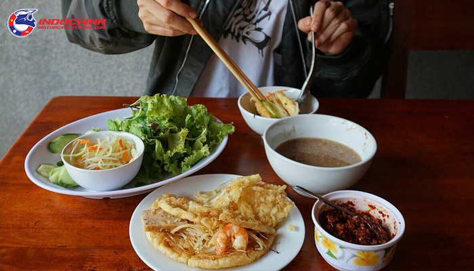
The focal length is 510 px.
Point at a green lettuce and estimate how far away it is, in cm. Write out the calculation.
Location: (170, 133)
Opposite edges: (107, 128), (233, 132)
Apparent size = √((233 − 107)² + (132 − 128)²) = 126 px
Physical size ≈ 18.6 cm
Depth = focal length × physical size ÷ apparent size = 510 × 18.6 ÷ 126 = 75.3 cm
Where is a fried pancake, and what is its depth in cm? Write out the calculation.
Location: (203, 259)
Opposite edges: (153, 246), (265, 253)
Apparent size = √((265 − 153)² + (253 − 246)²) = 112 px
Physical size ≈ 12.7 cm
Depth = focal length × physical size ÷ apparent size = 510 × 12.7 ÷ 112 = 57.8 cm
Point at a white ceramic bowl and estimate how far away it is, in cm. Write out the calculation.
Location: (324, 132)
Opposite edges: (264, 144), (372, 156)
Apparent size = √((372 − 264)² + (156 − 144)²) = 109 px
Physical size ≈ 14.9 cm
Depth = focal length × physical size ÷ apparent size = 510 × 14.9 ÷ 109 = 69.7 cm
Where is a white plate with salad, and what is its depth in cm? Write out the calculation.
Location: (158, 132)
Opposite edges: (24, 164), (231, 128)
Apparent size = √((231 − 24)² + (164 − 128)²) = 210 px
Physical size ≈ 30.9 cm
Depth = focal length × physical size ÷ apparent size = 510 × 30.9 ÷ 210 = 75.0 cm
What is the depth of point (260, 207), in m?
0.623
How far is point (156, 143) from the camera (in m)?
0.718
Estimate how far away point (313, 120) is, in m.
0.743
